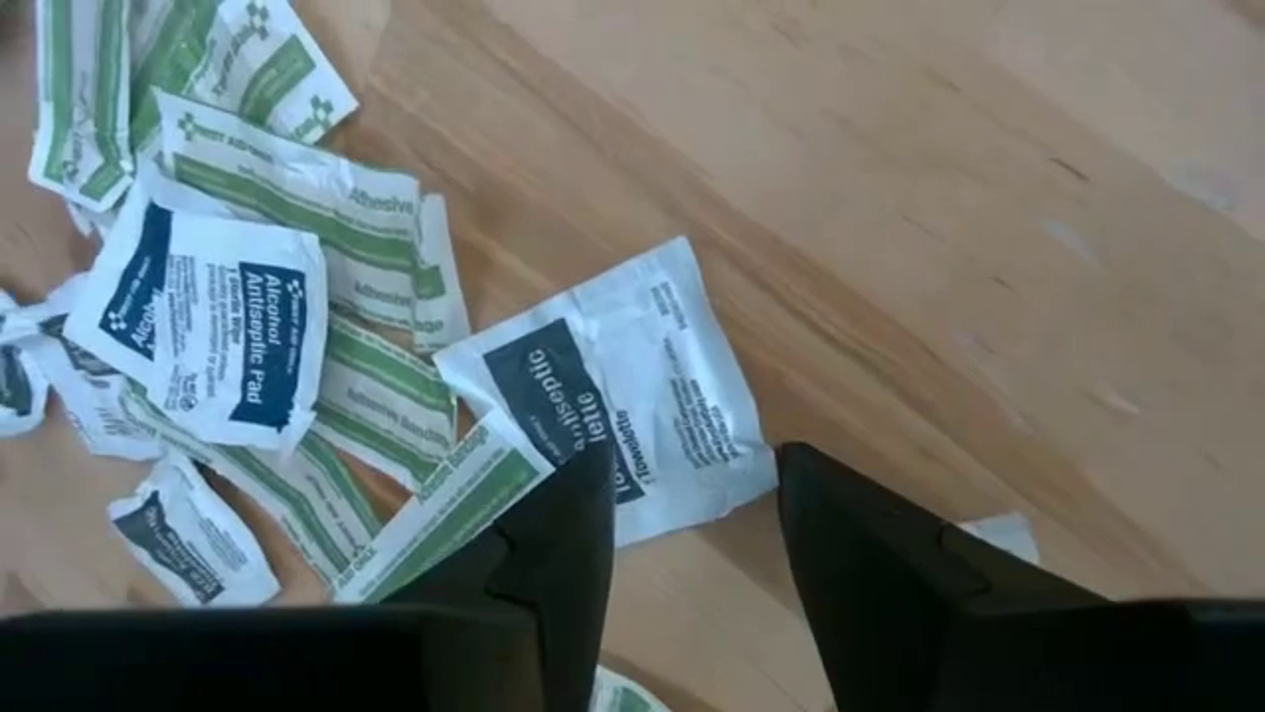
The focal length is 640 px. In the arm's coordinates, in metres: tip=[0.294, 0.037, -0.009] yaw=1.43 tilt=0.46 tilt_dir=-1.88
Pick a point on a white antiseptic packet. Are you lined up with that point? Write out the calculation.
White antiseptic packet: pixel (615, 404)
Going straight down, the gripper lands at: (716, 453)
Error right in the picture ≈ -0.019 m
Error up in the picture ≈ 0.006 m
Picture right, in the arm's axes = (cos(yaw), sin(yaw)) = (cos(1.43), sin(1.43)) = (0.140, 0.990)
Picture up, in the arm's axes = (-sin(yaw), cos(yaw)) = (-0.990, 0.140)
Move = error right × picture right + error up × picture up = -0.019 × (0.140, 0.990) + 0.006 × (-0.990, 0.140) = (-0.009, -0.018) m
Goal = tip + move = (0.294, 0.037) + (-0.009, -0.018) = (0.285, 0.019) m
Length of the move = √((-0.009)² + (-0.018)²) = 0.02012 m
Lined up (within 0.02 m)? 0.02012 ≥ 0.02, so no
